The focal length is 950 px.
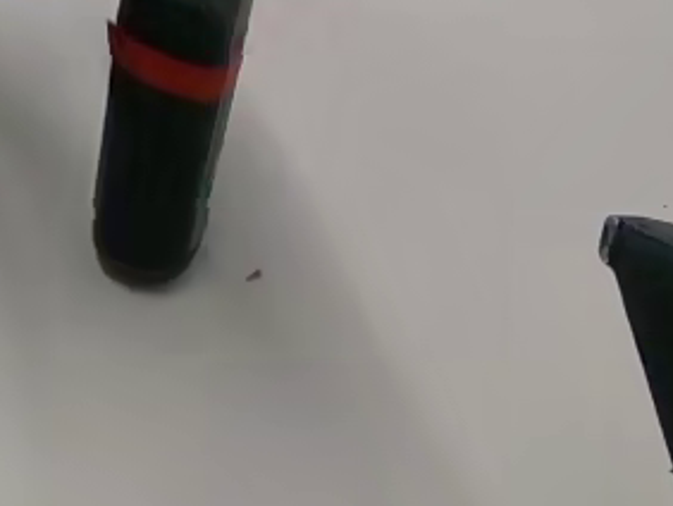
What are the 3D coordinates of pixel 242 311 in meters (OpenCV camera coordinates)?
(-0.028, 0.018, 0.285)

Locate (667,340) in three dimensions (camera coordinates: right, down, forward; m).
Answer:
(0.031, 0.008, 0.096)

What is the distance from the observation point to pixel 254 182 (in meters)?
0.316

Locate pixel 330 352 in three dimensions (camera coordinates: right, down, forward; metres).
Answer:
(-0.002, 0.029, 0.284)

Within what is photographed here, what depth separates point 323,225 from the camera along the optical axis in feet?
1.025

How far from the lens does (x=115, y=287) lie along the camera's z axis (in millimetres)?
278

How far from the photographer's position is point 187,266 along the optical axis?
28.1 centimetres

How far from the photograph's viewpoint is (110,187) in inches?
10.02

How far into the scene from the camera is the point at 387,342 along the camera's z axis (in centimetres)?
29.1

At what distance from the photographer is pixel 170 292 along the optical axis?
28.3 centimetres

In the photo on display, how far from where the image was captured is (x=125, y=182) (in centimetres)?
25.0

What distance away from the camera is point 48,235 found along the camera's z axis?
283 millimetres
